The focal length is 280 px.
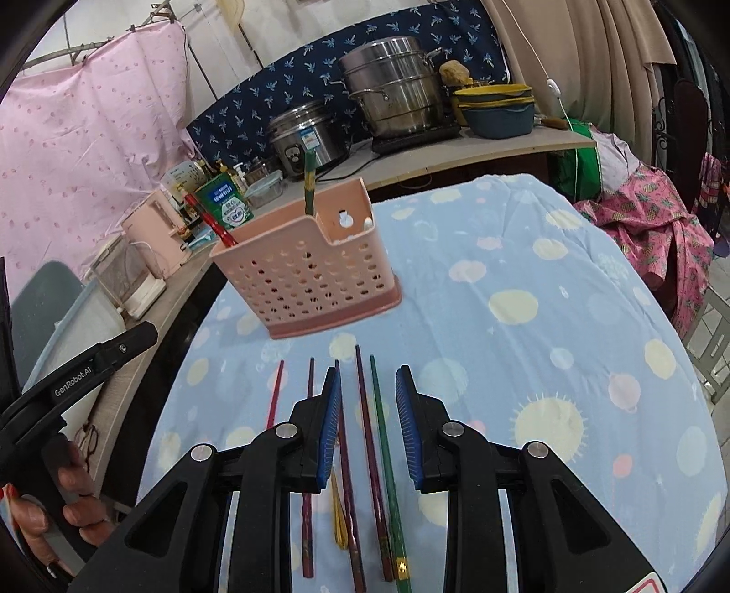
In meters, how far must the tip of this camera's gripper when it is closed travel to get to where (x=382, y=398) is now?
0.136

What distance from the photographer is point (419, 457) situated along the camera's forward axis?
0.071 meters

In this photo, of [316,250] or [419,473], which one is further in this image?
[316,250]

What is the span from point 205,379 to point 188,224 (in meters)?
0.813

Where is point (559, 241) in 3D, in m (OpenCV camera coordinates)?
(0.259, -0.088, 0.311)

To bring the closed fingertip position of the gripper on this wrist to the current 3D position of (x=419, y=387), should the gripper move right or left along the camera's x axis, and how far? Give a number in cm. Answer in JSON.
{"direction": "right", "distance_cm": 4.7}

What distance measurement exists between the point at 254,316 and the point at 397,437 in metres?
0.303

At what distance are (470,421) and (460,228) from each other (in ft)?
0.985

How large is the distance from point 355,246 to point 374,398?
15.0 centimetres

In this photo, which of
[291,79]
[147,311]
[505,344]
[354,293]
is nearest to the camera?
[505,344]

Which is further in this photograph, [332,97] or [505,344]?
[332,97]

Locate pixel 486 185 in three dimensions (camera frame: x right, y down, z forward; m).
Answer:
(0.237, -0.240, 0.488)

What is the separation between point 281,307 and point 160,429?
29.0 cm

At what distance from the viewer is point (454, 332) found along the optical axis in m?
0.277

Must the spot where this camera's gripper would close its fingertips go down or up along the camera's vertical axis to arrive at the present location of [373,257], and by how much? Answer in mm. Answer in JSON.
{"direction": "up", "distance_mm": 88}

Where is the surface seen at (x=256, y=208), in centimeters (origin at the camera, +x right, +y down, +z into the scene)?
(-38.1, -33.9, 88.0)

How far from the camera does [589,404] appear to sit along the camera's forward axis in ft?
0.559

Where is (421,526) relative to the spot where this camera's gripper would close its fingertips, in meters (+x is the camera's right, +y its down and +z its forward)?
(0.039, 0.127, 0.032)

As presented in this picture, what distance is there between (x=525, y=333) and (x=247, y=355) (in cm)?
34.6

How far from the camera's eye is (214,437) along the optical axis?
0.282 meters

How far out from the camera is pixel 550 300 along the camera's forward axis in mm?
255

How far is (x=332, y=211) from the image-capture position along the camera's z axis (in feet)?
1.018

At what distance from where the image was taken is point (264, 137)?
107.2 cm

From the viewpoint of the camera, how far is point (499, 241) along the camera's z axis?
0.353 metres

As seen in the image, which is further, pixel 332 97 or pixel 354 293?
pixel 332 97

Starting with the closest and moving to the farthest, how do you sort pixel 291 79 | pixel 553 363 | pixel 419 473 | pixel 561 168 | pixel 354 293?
1. pixel 419 473
2. pixel 553 363
3. pixel 354 293
4. pixel 561 168
5. pixel 291 79

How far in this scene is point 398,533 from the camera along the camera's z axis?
16.0cm
